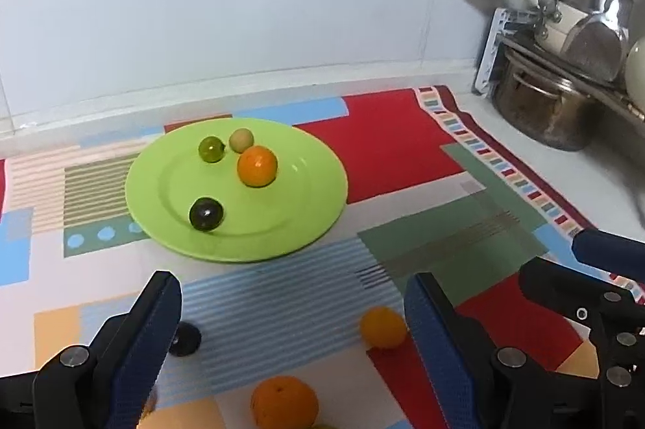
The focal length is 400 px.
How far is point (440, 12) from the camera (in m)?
0.55
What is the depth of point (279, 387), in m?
0.21
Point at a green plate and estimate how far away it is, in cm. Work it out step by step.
Location: (284, 216)
Edge pixels: (125, 189), (346, 189)
Span in pixels = 346 - 125 = 221 px
Physical span ≈ 21.5 cm
Distance = focal length · physical span / span in pixels = 400 · 21.5 / 221 = 38.9 cm
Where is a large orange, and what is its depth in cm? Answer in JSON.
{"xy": [284, 406], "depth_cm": 20.3}
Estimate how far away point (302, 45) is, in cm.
49.4
